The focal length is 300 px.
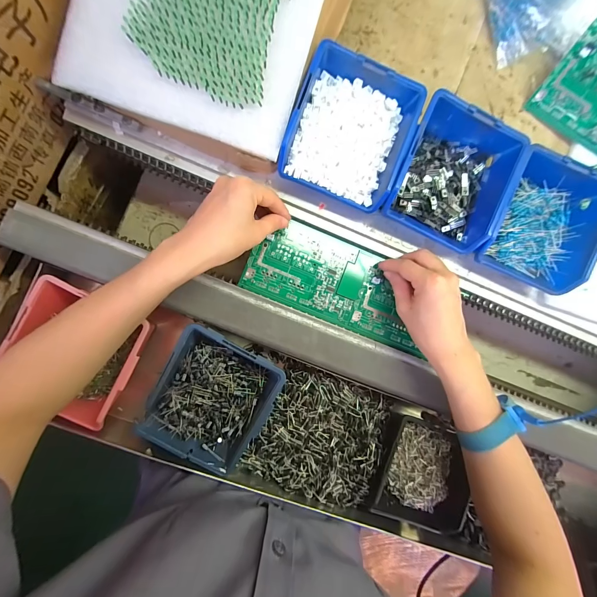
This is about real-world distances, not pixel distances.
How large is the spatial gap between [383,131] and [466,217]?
133 millimetres

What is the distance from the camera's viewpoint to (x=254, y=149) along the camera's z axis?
0.29 metres

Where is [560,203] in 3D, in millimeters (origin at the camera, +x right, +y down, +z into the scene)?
(303, -110, 344)

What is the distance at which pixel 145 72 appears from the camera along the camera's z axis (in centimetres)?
27.6

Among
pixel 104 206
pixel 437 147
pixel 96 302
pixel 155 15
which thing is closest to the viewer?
pixel 96 302

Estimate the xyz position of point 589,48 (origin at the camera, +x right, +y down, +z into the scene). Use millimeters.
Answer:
(328, -282, 335)

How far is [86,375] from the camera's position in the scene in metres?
0.27

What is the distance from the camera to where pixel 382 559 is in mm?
649

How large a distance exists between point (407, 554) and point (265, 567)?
0.62 metres

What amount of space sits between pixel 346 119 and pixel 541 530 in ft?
1.40

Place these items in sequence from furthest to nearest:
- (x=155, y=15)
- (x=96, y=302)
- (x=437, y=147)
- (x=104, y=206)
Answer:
(x=104, y=206)
(x=437, y=147)
(x=155, y=15)
(x=96, y=302)

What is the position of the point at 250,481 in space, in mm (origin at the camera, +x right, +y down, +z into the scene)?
(-56, 214, 348)

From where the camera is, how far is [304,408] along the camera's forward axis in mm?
359

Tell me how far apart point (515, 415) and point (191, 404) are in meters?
0.33

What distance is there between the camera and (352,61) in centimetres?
29.5

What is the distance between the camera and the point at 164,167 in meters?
0.33

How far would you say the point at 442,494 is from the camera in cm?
36.0

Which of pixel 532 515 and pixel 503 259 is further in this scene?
pixel 503 259

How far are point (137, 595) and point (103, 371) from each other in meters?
0.21

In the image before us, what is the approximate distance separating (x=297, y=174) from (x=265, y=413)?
0.26 m

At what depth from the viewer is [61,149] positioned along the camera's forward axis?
1.157ft

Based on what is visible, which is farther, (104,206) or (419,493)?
(104,206)

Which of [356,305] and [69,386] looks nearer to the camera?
[69,386]
